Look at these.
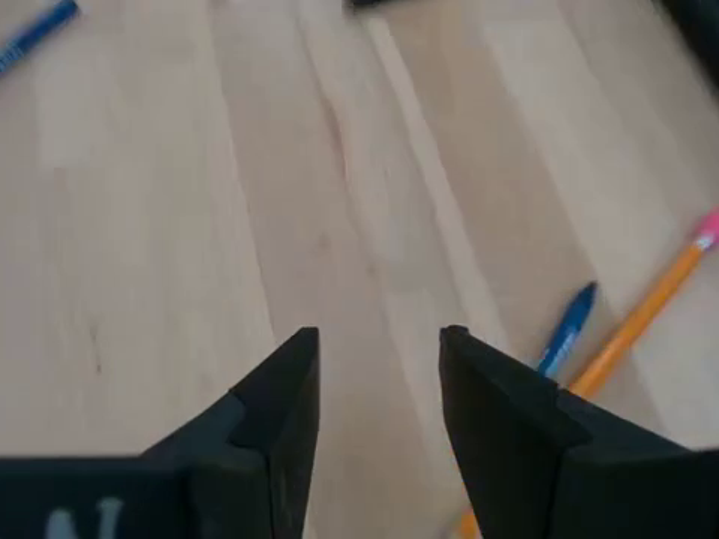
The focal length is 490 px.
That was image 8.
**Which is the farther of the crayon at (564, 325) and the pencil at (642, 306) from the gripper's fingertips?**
pencil

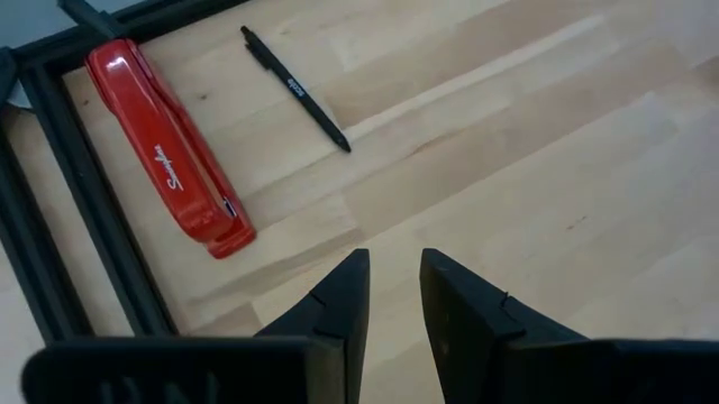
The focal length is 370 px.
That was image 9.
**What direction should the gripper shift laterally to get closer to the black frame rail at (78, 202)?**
left

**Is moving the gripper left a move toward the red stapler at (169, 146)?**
yes

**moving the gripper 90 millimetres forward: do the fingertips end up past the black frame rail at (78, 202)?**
no

